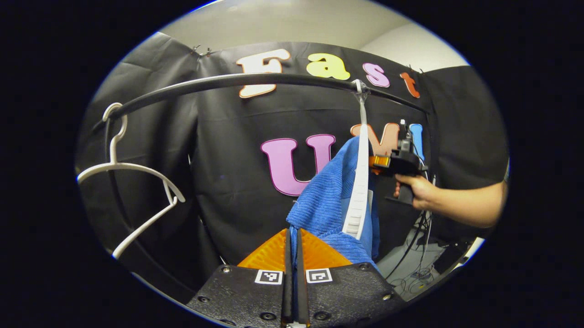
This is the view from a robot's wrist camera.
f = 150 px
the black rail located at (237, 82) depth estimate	12.1 cm
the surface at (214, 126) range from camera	53.4 cm
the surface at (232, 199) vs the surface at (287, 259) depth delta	48.5 cm
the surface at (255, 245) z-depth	59.1 cm
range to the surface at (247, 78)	12.3 cm
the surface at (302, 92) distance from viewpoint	55.6 cm
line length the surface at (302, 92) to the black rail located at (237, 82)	51.9 cm
